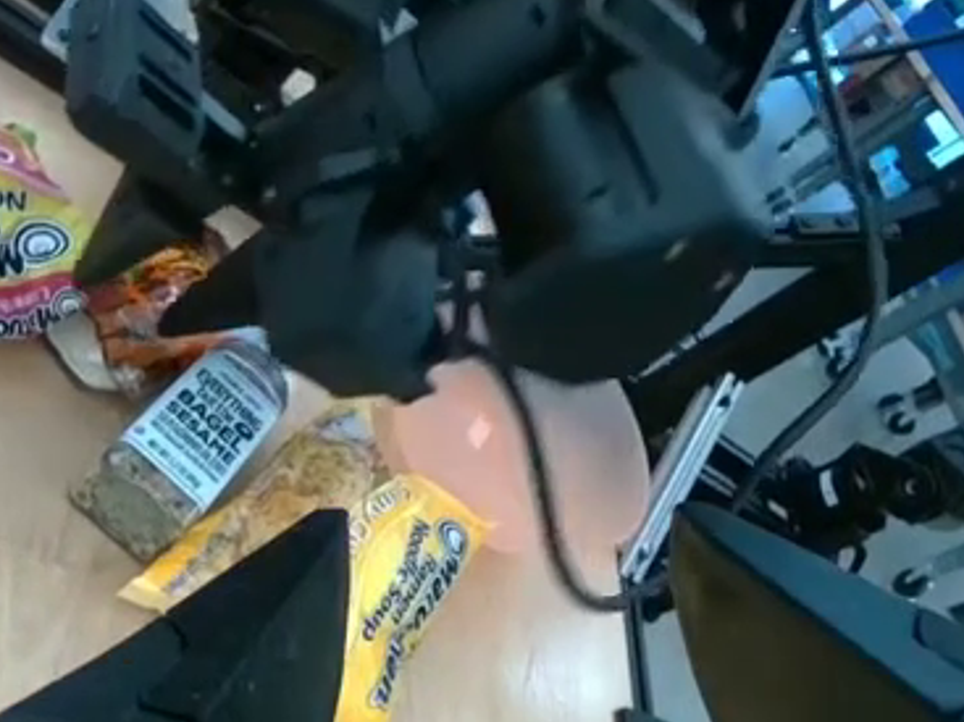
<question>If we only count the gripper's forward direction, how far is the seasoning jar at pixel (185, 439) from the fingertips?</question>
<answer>The seasoning jar at pixel (185, 439) is 8.1 in ahead.</answer>
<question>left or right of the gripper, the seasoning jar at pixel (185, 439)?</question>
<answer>That's left.</answer>
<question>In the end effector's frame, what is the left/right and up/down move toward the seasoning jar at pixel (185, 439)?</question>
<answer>The alignment correction needed for the seasoning jar at pixel (185, 439) in the gripper's own frame is 4.1 in to the left and 3.0 in down.</answer>
